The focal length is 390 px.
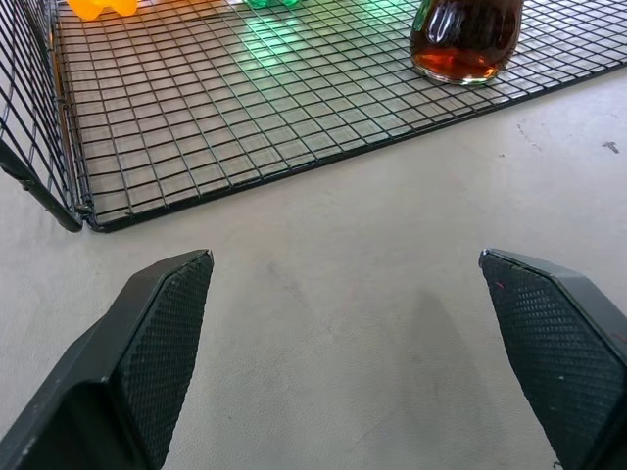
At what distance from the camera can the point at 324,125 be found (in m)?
0.182

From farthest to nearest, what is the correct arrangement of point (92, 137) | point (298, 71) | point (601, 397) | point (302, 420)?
point (298, 71), point (92, 137), point (302, 420), point (601, 397)

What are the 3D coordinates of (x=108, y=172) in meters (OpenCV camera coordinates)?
(-0.084, -0.025, 0.157)

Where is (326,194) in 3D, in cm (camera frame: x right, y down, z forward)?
(0.6, -1.6, 15.5)

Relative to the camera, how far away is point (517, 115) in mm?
197

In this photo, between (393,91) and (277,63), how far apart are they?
70mm

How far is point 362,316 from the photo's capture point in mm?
121

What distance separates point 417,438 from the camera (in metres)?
0.098

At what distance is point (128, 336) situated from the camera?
6.1cm

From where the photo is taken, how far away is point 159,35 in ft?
0.809

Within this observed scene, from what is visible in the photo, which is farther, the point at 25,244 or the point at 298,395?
the point at 25,244

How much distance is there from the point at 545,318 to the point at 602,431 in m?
0.021

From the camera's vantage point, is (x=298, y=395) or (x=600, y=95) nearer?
(x=298, y=395)

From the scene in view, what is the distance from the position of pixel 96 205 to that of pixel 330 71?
0.466ft

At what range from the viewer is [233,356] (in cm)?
11.1

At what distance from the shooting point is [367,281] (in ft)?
0.424

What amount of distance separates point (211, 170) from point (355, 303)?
3.24 inches

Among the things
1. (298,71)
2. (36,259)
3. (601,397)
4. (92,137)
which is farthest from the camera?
(298,71)

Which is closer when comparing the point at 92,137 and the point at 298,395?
the point at 298,395

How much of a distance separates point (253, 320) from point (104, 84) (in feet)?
0.549

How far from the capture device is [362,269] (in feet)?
0.434

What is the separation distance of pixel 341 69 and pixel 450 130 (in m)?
0.074

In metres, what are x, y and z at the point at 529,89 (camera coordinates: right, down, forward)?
(0.118, -0.079, 0.209)
